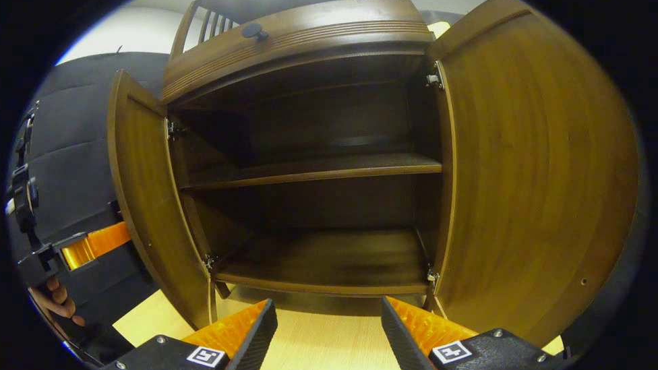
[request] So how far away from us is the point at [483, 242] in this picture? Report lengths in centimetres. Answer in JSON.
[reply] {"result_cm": 19.8}
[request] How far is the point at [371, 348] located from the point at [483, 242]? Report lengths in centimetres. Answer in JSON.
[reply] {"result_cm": 31.1}
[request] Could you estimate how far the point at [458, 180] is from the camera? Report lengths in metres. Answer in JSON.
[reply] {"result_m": 0.262}
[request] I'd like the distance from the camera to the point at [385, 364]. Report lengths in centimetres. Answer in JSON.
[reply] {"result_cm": 24.3}
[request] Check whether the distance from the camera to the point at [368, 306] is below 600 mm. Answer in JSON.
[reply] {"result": true}
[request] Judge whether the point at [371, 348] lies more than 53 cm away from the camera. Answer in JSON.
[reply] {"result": false}
